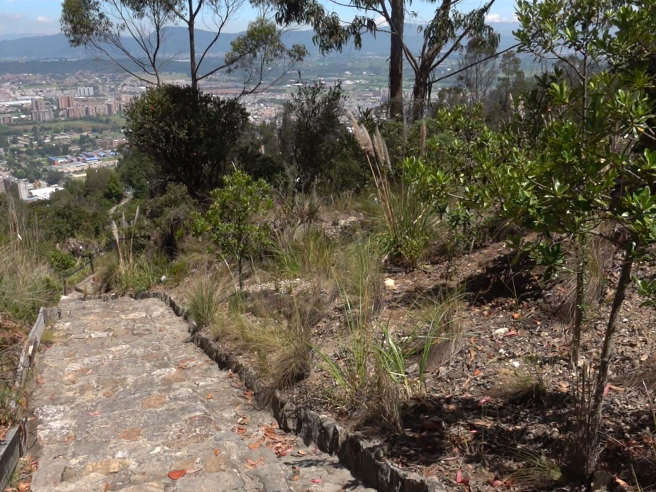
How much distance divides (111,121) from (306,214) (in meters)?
39.4

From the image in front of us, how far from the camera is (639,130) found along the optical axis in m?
2.13

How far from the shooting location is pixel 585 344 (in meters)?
3.54

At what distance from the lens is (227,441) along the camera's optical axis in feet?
12.2

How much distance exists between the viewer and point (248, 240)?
674cm

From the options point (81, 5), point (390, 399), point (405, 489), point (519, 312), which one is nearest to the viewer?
point (405, 489)

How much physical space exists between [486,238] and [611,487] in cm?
351

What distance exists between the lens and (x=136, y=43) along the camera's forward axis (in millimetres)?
17397

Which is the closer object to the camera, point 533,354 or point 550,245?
point 550,245

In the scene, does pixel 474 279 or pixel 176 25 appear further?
pixel 176 25

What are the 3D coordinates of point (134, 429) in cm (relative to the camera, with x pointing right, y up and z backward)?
(-116, -110, -395)

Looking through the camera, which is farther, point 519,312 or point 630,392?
point 519,312

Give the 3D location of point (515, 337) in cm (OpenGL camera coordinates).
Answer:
(110, -54, -392)

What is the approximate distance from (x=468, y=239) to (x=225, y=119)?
9.35 metres

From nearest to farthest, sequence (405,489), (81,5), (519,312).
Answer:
(405,489) < (519,312) < (81,5)

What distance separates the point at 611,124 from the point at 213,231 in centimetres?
500

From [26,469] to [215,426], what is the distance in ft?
3.46

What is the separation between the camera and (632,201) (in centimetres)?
208

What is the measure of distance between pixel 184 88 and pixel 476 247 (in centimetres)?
967

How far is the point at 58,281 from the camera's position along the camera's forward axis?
9.47 meters

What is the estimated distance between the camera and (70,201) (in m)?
24.1

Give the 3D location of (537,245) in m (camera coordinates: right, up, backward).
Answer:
(0.80, 0.00, -2.56)

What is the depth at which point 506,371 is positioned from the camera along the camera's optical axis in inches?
138
